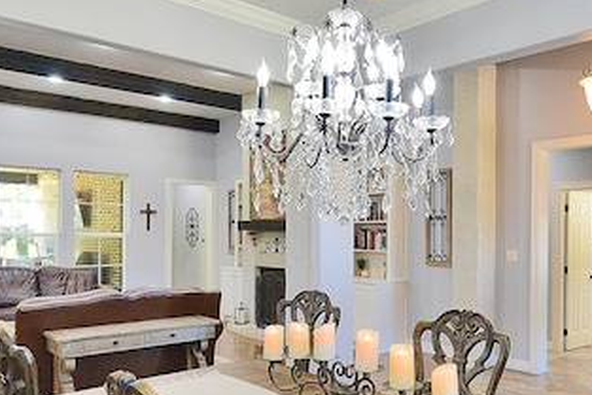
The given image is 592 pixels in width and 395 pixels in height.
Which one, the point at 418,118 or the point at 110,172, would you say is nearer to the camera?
the point at 418,118

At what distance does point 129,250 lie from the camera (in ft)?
29.7

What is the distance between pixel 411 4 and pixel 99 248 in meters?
6.80

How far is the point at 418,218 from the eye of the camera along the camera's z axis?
241 inches

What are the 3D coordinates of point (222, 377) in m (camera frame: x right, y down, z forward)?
(-0.33, 0.83, 2.55)

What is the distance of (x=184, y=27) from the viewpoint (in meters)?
3.76

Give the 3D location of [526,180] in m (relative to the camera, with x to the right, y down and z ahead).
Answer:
(2.26, -0.16, 5.19)

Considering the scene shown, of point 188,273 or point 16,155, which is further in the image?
point 188,273

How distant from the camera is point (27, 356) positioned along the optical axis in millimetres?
1840

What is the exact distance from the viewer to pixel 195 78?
292 inches

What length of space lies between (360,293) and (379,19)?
10.2 ft

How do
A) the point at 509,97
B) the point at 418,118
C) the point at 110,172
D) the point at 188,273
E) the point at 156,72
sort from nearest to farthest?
the point at 418,118 → the point at 509,97 → the point at 156,72 → the point at 110,172 → the point at 188,273

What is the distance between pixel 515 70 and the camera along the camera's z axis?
5388 mm

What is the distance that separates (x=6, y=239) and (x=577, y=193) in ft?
25.1

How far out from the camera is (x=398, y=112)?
7.80ft

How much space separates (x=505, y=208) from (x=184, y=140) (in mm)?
5935

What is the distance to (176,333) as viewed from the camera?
4427 millimetres

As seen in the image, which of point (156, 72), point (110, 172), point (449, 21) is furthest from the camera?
point (110, 172)

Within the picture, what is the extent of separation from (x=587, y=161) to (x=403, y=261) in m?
2.43

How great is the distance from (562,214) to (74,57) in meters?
5.78

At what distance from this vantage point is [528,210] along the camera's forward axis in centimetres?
515

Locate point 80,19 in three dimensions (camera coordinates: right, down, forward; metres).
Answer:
(-1.20, -1.00, 3.36)

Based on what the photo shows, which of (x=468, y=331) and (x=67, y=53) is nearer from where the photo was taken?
(x=468, y=331)
